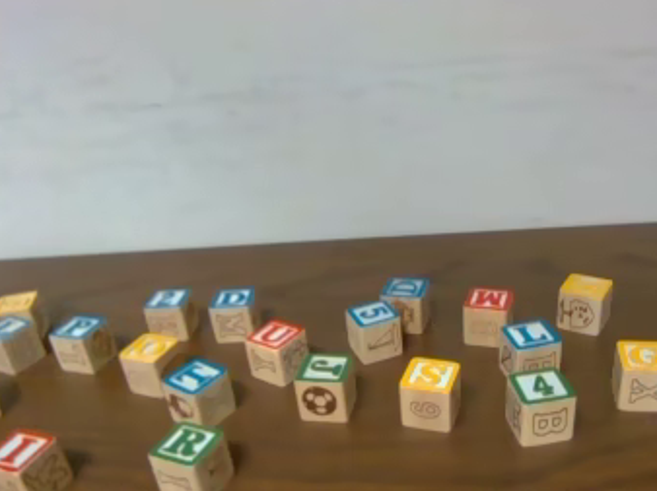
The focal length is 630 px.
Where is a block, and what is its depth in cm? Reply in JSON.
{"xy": [26, 472], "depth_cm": 32.7}
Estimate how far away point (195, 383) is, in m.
0.377
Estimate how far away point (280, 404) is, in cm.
40.1
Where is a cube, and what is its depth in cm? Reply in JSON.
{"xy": [432, 375], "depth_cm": 36.3}
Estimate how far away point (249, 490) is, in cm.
33.9
